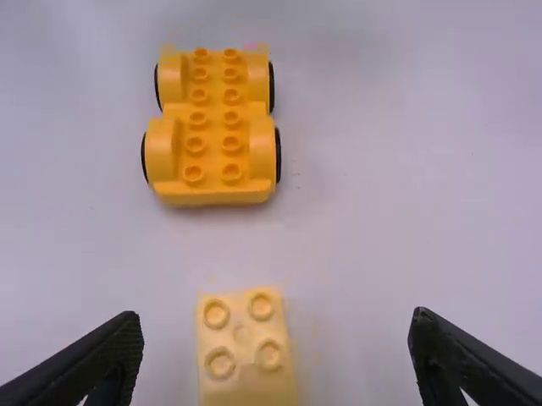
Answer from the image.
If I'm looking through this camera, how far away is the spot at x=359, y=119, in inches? 7.7
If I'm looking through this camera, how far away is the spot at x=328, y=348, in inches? 5.2
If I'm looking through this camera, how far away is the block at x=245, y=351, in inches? 4.4
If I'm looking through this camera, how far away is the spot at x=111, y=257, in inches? 5.8
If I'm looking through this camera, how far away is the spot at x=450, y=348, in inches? 2.8
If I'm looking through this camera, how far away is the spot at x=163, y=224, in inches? 6.1
